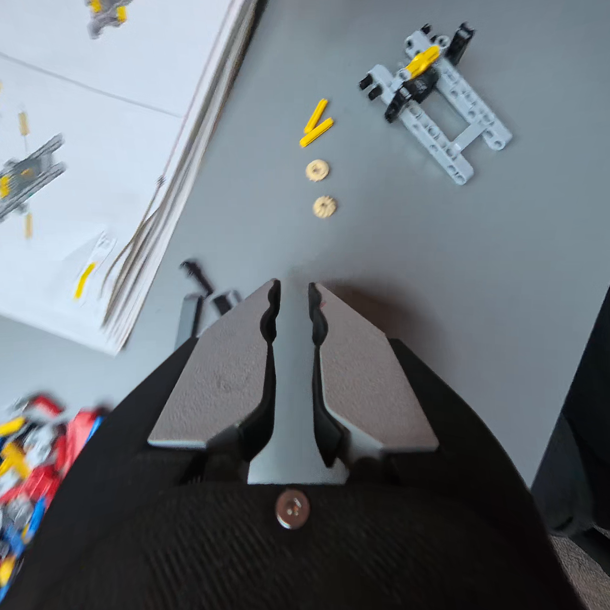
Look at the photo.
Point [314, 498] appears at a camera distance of 5 cm.
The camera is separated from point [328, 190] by 18 cm.
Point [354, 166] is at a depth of 18 cm.
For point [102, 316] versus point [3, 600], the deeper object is point [102, 316].
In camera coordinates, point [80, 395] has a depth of 16 cm.
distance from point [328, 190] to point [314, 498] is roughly 17 cm
